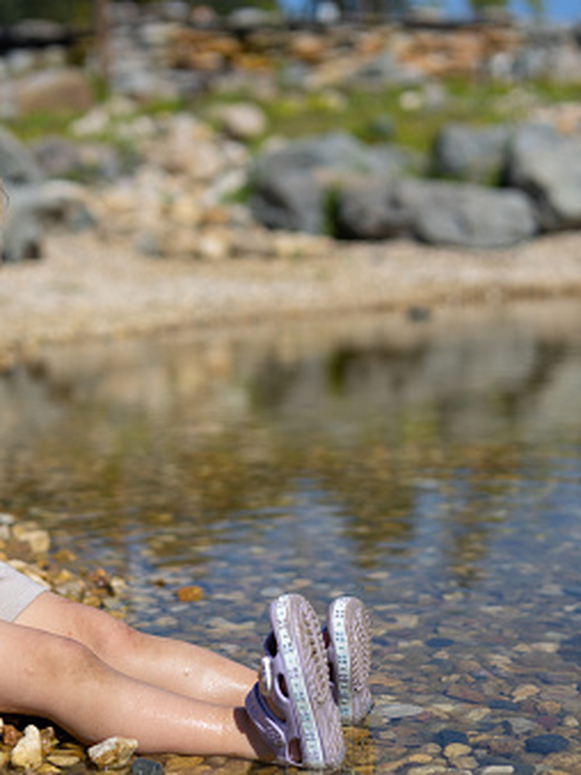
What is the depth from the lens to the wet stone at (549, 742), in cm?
237.5
